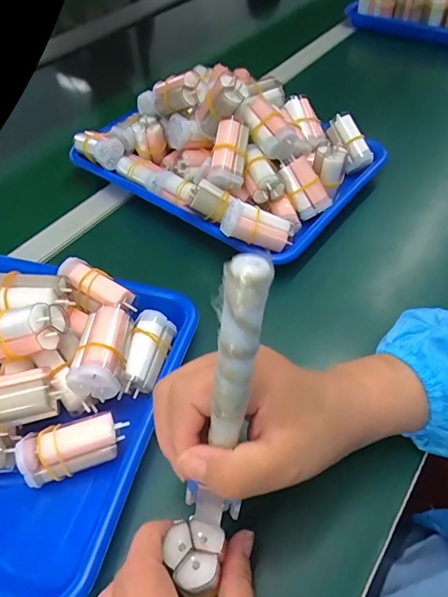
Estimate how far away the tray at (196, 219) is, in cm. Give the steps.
Edges: (71, 161), (388, 153)
Physical size ≈ 36.6 cm
Size in pixels = √((388 − 71)² + (161 − 153)²) = 317 px
Focal length ≈ 430 px
Depth = focal length × physical size / size in pixels = 430 × 36.6 / 317 = 49.6 cm
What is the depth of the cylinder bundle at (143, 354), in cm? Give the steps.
Edges: (156, 310), (119, 399)
Physical size ≈ 7.8 cm
Size in pixels = √((156 − 119)² + (399 − 310)²) = 96 px
Depth = focal length × physical size / size in pixels = 430 × 7.8 / 96 = 34.9 cm
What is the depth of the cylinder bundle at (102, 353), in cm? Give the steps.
Edges: (113, 306), (93, 398)
Physical size ≈ 7.0 cm
Size in pixels = √((113 − 93)² + (398 − 306)²) = 94 px
Depth = focal length × physical size / size in pixels = 430 × 7.0 / 94 = 32.0 cm
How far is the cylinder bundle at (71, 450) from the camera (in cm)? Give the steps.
Edges: (16, 465), (130, 423)
Physical size ≈ 8.5 cm
Size in pixels = √((130 − 16)² + (465 − 423)²) = 121 px
Depth = focal length × physical size / size in pixels = 430 × 8.5 / 121 = 30.2 cm
